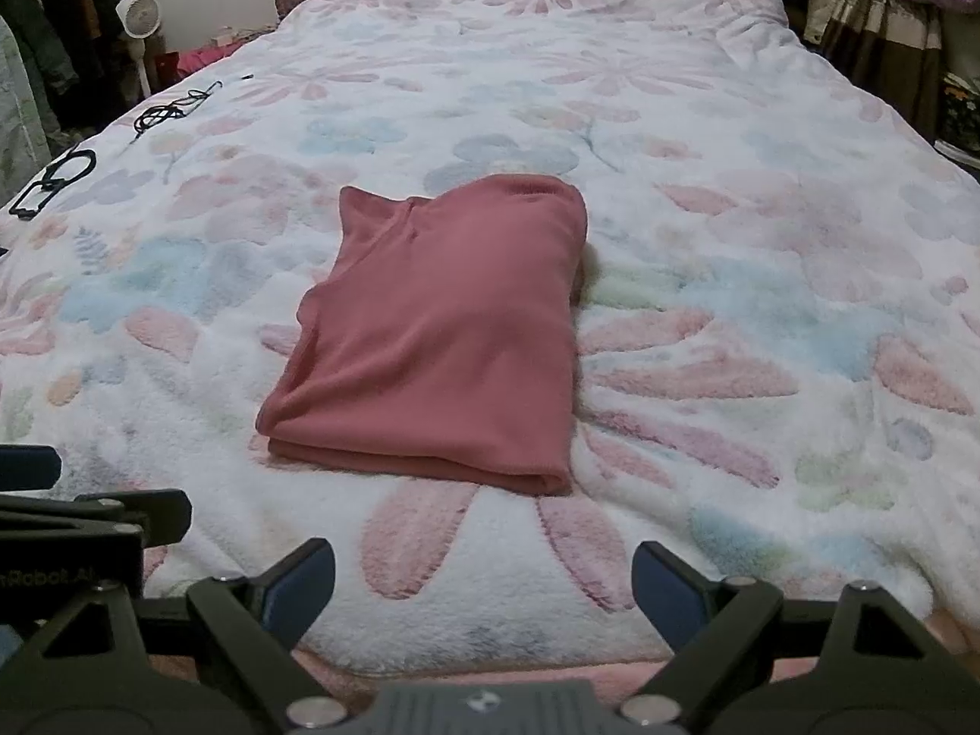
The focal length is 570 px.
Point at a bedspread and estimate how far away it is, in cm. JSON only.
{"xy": [840, 373], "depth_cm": 33.3}
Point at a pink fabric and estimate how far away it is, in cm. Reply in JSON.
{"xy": [435, 356], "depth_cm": 32.4}
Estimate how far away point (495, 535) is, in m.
0.259
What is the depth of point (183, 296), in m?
0.433
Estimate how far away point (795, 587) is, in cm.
22.2
